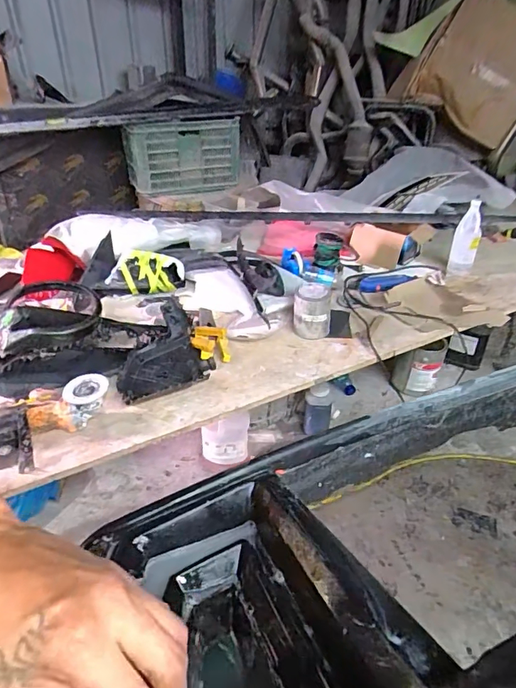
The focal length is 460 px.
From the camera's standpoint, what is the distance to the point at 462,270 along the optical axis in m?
1.655

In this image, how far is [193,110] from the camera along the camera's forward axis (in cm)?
217.9

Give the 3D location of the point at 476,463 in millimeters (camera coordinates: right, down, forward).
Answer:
(716, 393, 1524)

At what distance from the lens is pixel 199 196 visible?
2.297 m

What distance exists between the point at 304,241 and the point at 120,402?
3.636 ft

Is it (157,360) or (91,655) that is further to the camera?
(157,360)

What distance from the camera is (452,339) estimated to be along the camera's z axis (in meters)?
1.765

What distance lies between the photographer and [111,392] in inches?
45.76

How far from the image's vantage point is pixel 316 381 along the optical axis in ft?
3.985

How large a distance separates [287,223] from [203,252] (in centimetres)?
43.1

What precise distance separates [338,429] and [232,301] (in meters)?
1.095

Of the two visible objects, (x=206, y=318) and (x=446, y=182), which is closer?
(x=206, y=318)

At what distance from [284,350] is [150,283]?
53.3cm

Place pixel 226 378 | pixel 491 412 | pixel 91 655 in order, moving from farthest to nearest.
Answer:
pixel 226 378, pixel 491 412, pixel 91 655

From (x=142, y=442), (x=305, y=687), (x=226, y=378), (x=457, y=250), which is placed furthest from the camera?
(x=457, y=250)

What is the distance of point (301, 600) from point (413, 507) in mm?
1181

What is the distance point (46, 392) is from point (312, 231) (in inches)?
47.22

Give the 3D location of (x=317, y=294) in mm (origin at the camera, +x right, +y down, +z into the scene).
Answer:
(168, -138, 1303)

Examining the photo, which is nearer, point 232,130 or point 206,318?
point 206,318

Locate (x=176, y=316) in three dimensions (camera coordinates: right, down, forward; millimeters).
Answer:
(-226, -76, 1291)

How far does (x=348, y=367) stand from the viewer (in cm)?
126.4

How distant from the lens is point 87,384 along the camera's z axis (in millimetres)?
1049

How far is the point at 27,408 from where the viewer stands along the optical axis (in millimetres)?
1026
